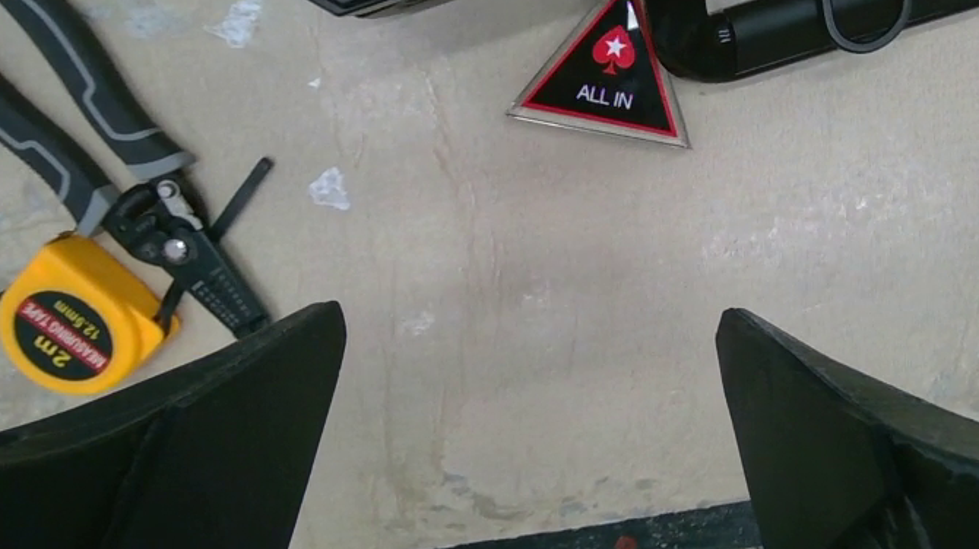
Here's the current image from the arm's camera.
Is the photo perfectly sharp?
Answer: No, it looks slightly soft and grainy.
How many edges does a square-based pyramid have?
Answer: Eight edges
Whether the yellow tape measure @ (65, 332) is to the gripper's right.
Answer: No
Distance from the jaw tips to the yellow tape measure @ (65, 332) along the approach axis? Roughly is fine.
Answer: 2 inches
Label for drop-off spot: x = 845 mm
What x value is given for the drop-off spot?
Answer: The drop-off spot's x value is 845 mm.
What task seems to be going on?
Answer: The open gripper is over a worn surface with tools on it, perhaps about to pick something up, but the exact task isn't clear.
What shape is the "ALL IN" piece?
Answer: A triangle
